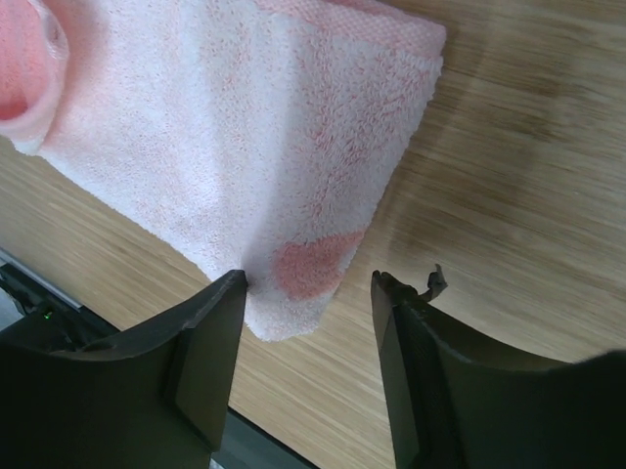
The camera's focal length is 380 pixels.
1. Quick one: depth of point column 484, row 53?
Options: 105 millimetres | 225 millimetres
105 millimetres
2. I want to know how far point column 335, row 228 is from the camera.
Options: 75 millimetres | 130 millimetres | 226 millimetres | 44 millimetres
130 millimetres
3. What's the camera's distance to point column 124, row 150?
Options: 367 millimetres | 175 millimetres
175 millimetres
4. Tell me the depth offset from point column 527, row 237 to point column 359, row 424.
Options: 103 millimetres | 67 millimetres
103 millimetres
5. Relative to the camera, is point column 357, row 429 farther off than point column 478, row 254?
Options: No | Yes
Yes
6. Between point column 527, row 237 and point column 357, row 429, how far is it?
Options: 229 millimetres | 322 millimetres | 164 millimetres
164 millimetres
